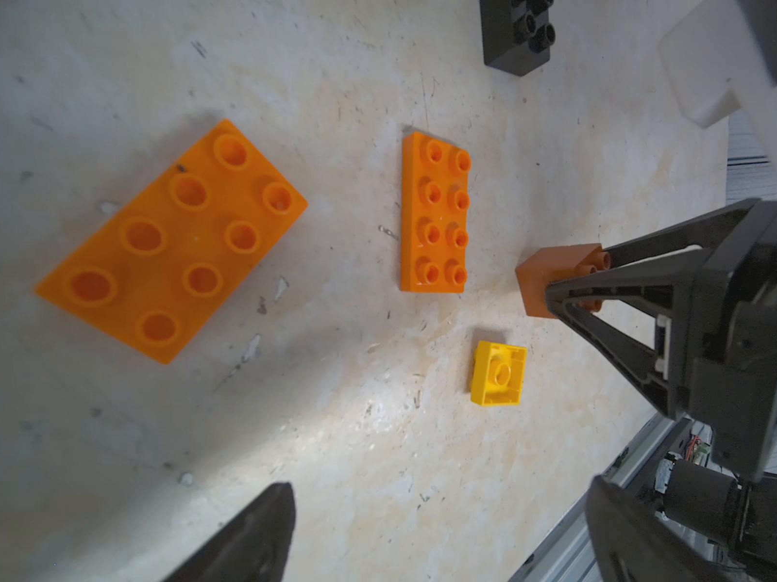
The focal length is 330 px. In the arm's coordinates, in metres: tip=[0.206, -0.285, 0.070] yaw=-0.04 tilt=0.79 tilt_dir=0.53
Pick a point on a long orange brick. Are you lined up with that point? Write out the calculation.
Long orange brick: pixel (433, 214)
Going straight down, the gripper lands at: (349, 428)
Offset right in the picture ≈ 0.037 m
Offset up in the picture ≈ 0.086 m
Picture right, in the arm's axes = (cos(yaw), sin(yaw)) = (cos(-0.04), sin(-0.04)) = (0.999, -0.040)
Picture up, in the arm's axes = (-sin(yaw), cos(yaw)) = (0.040, 0.999)
Move = offset right · picture right + offset up · picture up = 0.037 · (0.999, -0.040) + 0.086 · (0.040, 0.999) = (0.040, 0.084) m
New position = tip + move = (0.206, -0.285) + (0.040, 0.084) = (0.246, -0.201) m
Distance to move = √(0.040² + 0.084²) = 0.093 m
Lined up (within 0.02 m)? 0.093 ≥ 0.02, so no
